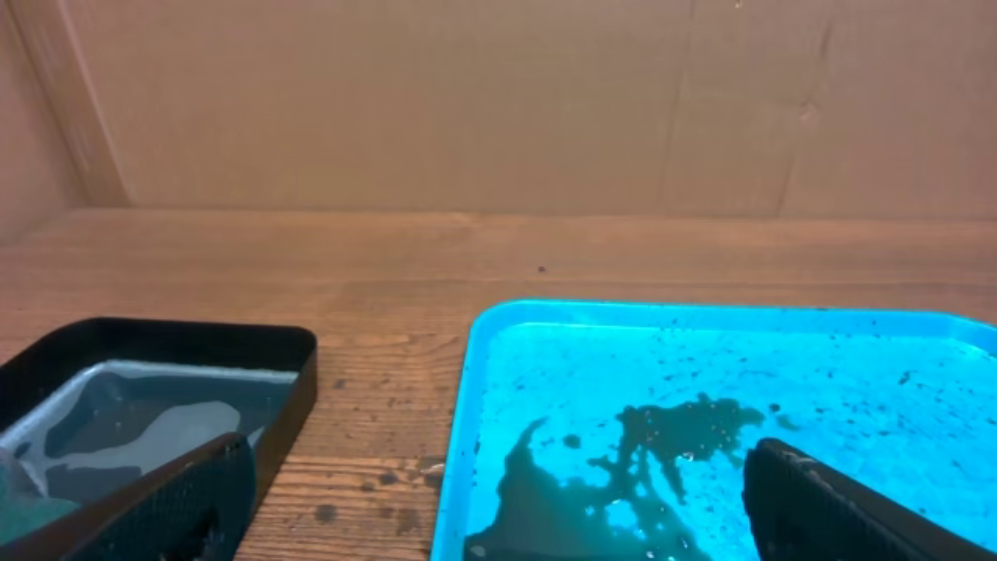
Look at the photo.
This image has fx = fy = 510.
The lateral offset of the turquoise tray seen at [810, 388] from the gripper fingertips is 21.4 cm to the right.
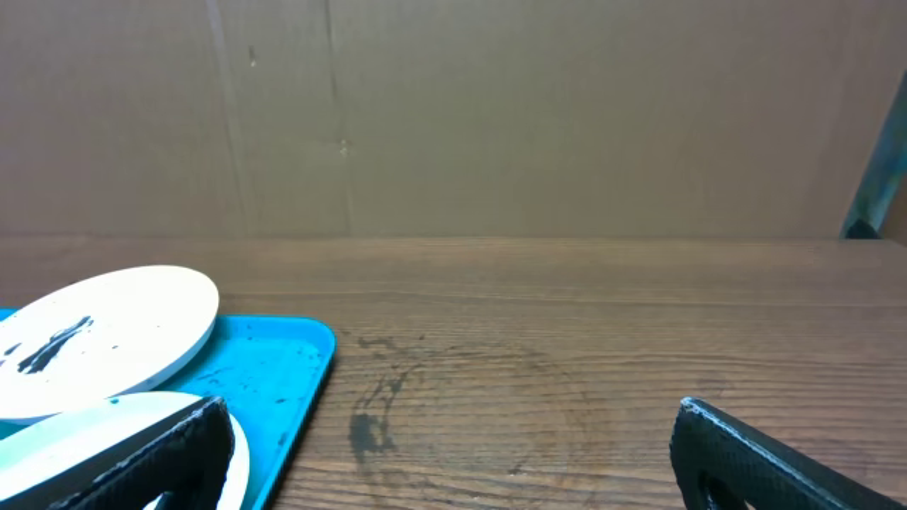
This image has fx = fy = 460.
The lateral offset of the aqua plate seen at [128, 417] from the gripper fingertips is 22.4 cm to the left.
